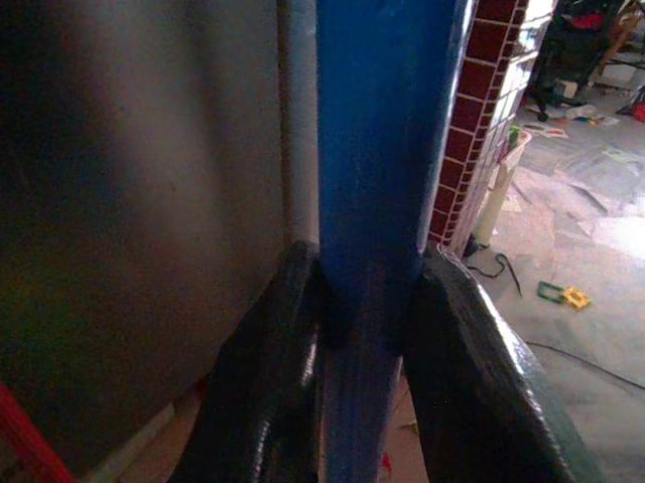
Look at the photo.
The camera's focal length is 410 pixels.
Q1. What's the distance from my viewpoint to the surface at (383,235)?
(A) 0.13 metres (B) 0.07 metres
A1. (B) 0.07 metres

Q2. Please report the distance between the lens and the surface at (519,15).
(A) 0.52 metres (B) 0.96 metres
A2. (A) 0.52 metres

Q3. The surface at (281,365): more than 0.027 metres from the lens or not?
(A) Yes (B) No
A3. (A) Yes

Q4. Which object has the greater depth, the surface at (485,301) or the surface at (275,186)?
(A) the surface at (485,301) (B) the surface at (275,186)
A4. (B) the surface at (275,186)

